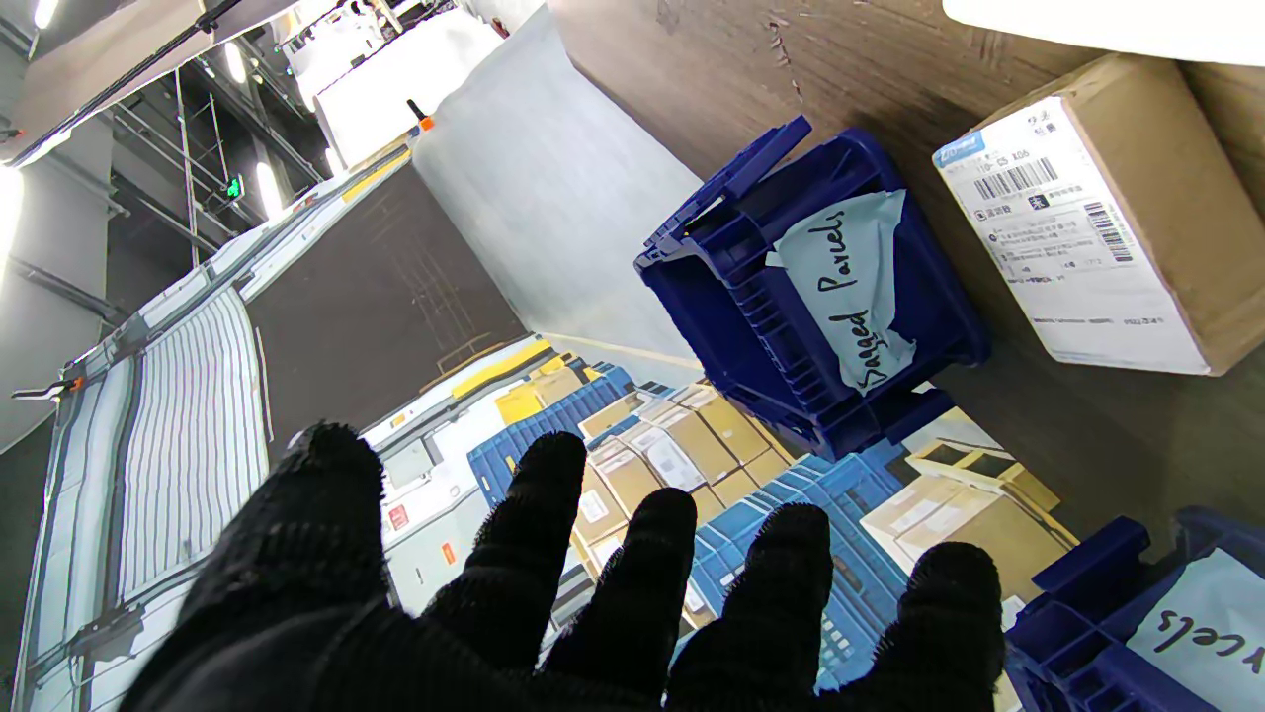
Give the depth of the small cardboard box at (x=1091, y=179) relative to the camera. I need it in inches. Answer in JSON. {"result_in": 8.1}
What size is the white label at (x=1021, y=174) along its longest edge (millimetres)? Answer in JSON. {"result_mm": 124}
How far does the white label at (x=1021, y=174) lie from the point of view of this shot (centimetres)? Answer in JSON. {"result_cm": 23.2}
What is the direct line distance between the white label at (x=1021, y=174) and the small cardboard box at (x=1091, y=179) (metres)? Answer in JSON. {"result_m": 0.028}
